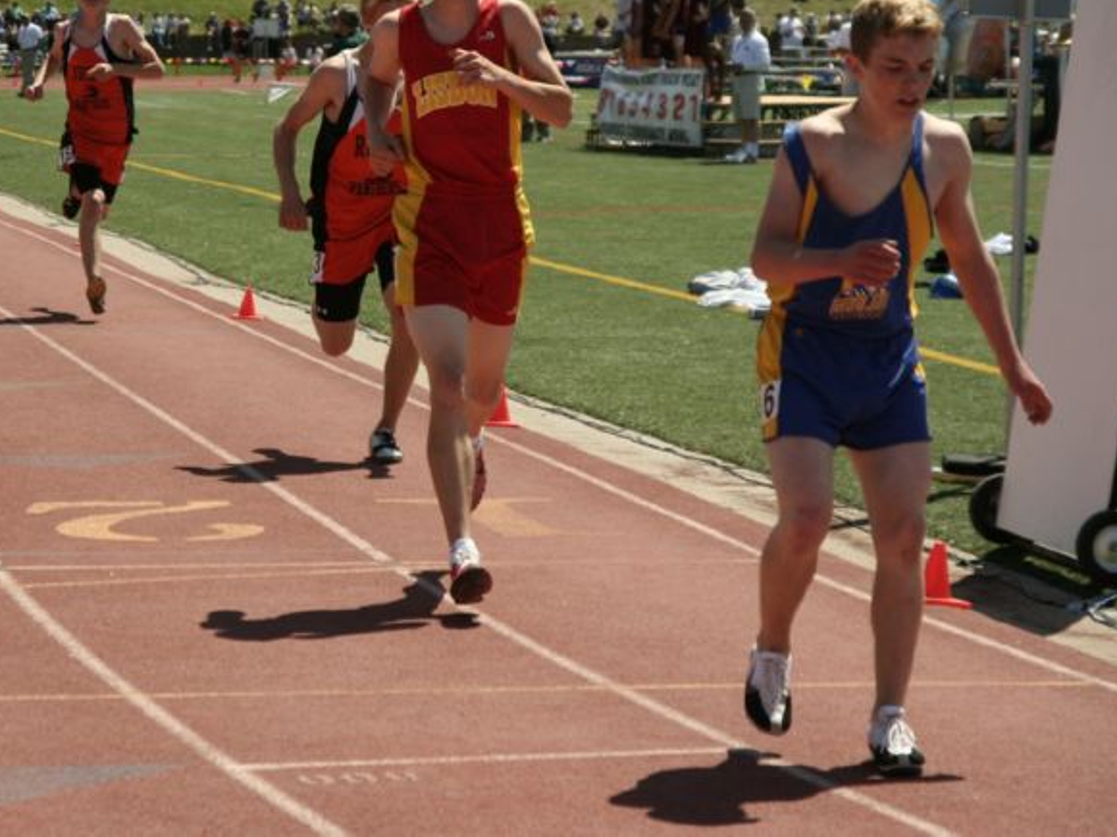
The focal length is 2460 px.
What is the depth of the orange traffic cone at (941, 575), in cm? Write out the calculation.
Endpoints: (935, 541), (962, 608)
True size: about 25.5 cm
Size in the image = sqrt((962 - 935)^2 + (608 - 541)^2) = 72 px
Depth = focal length * true size / size in the image = 2460 * 25.5 / 72 = 871.2 cm
